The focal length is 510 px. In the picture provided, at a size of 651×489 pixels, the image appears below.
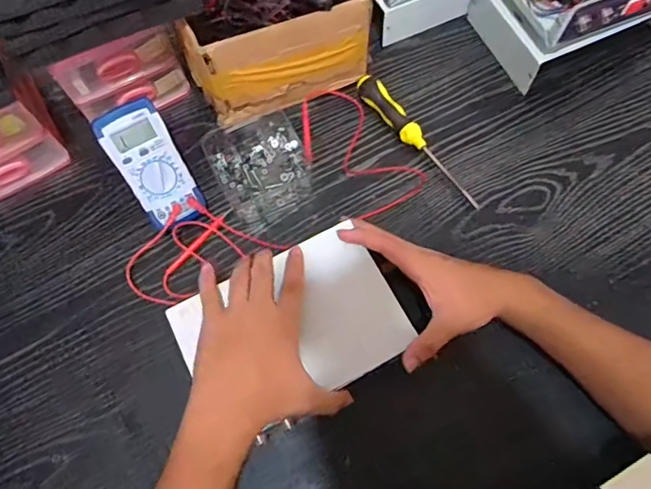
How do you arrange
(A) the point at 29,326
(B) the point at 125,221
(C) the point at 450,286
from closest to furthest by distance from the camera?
(C) the point at 450,286, (A) the point at 29,326, (B) the point at 125,221

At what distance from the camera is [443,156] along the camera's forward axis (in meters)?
0.621

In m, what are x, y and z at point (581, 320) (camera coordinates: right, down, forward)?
(0.239, 0.071, 0.476)

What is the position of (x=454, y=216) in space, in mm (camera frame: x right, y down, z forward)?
(149, -33, 589)

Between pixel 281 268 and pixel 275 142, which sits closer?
pixel 281 268

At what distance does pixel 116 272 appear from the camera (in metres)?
0.593

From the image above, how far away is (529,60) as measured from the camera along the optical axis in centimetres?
60.9

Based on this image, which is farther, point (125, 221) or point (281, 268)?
point (125, 221)

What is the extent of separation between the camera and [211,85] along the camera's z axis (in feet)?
1.902

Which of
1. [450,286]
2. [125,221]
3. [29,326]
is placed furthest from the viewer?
[125,221]

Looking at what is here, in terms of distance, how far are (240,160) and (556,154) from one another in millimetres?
384

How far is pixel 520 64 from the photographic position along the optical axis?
2.053ft

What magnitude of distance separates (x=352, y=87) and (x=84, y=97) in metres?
0.320

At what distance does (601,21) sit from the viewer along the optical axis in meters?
0.564

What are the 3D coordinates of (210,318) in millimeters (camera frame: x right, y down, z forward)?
(-101, 65, 449)

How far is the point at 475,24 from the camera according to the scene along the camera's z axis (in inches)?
26.67

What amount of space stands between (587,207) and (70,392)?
61.0 centimetres

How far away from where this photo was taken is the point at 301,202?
601 millimetres

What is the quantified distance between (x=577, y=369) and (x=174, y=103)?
561 mm

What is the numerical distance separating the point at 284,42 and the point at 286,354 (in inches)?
13.54

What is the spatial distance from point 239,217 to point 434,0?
371 mm

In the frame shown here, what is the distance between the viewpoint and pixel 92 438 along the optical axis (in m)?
0.516

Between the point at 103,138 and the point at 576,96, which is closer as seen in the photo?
the point at 103,138
